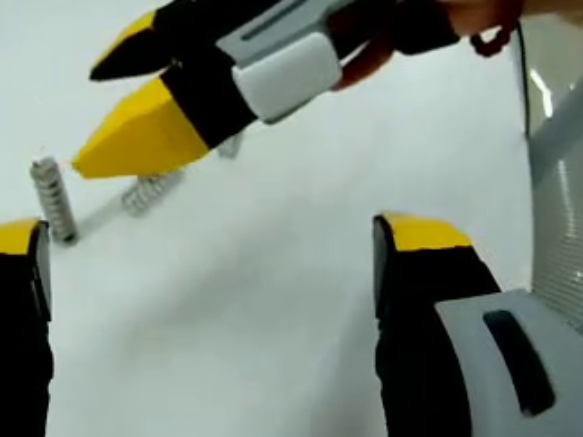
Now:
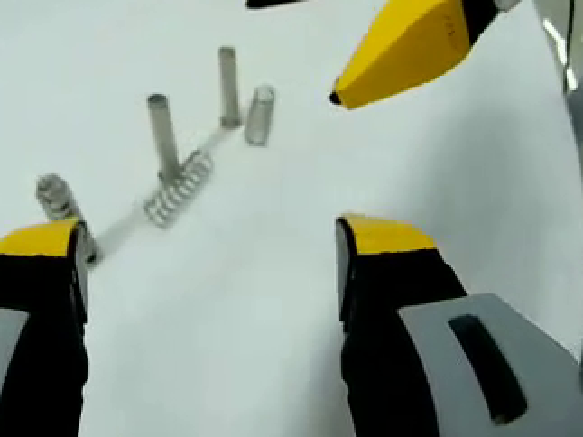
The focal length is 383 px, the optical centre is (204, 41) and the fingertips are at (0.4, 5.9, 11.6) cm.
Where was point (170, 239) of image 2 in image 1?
[143, 226]
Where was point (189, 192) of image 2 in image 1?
[162, 189]
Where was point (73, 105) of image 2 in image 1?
[62, 106]
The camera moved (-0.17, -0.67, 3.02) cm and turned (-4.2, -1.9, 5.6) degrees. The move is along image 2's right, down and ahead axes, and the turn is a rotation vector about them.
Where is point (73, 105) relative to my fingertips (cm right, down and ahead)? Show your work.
Same point in image 1: (62, 106)
Lens distortion: too large to triangulate
Estimated depth ~ 30.0 cm
Right of the camera ~ -10.8 cm
Down from the camera ~ 5.3 cm
From the fingertips = (right, down, depth) - fingertips = (-10.8, 5.3, 30.0) - (0.4, 5.9, 11.6) = (-11.2, -0.6, 18.4) cm
Between the fingers? no
